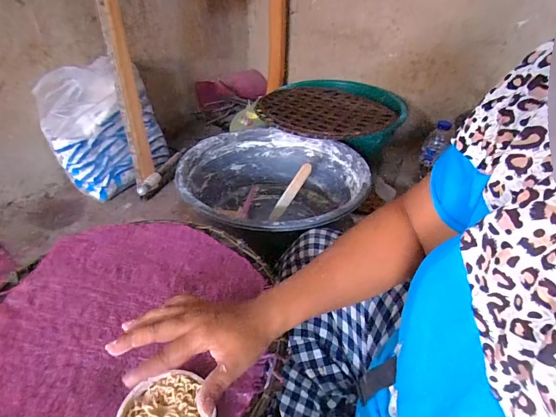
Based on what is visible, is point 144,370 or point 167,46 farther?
point 167,46

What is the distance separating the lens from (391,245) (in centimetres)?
38.5

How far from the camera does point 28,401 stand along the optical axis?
0.32m

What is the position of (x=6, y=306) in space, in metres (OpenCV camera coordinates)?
(-0.315, 0.114, 0.398)

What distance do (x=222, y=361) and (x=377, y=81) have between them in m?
1.13

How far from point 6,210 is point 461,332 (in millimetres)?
992

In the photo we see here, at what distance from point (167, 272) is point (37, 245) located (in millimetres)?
506

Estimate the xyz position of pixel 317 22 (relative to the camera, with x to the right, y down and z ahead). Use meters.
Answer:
(0.135, -0.643, 1.217)

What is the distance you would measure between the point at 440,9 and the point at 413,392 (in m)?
1.10

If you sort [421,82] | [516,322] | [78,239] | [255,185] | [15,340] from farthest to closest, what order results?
[421,82], [255,185], [78,239], [15,340], [516,322]

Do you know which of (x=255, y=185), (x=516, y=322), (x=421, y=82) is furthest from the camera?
(x=421, y=82)

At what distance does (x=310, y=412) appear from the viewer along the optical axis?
1.485ft

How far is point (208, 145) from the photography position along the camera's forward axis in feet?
2.84

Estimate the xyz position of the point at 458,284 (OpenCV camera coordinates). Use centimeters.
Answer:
(13.0, 5.5, 25.5)

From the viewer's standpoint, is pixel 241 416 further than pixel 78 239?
No

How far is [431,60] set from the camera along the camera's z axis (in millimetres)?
1099

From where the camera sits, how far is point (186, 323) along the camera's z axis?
332 millimetres

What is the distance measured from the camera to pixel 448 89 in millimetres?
1110

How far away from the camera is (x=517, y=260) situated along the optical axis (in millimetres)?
216

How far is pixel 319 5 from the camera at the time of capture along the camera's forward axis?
119.4cm

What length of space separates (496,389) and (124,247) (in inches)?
17.68

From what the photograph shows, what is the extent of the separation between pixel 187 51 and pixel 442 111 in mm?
895

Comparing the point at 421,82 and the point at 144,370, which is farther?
the point at 421,82
